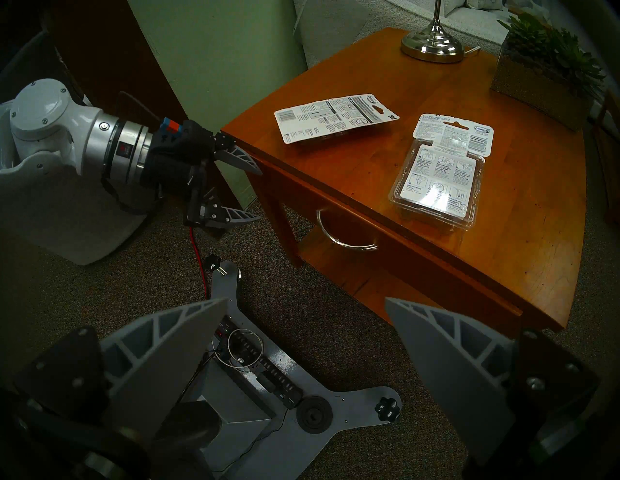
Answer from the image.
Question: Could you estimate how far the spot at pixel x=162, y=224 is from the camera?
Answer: 1145 millimetres

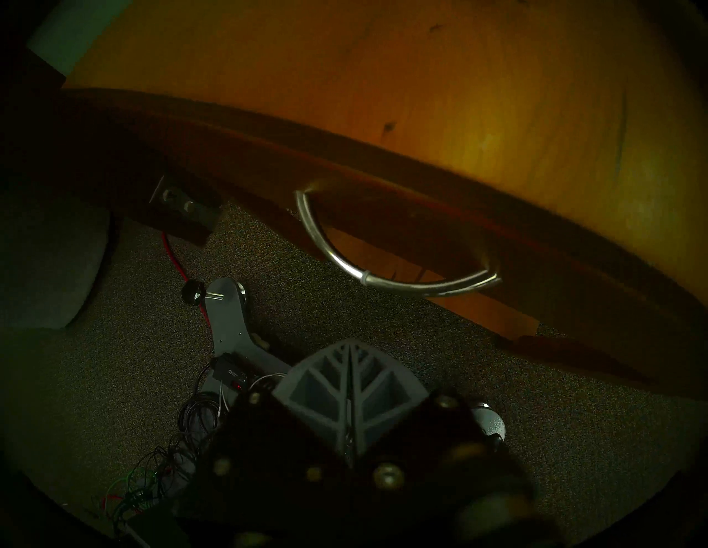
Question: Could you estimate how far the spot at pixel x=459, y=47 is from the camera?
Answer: 67 millimetres

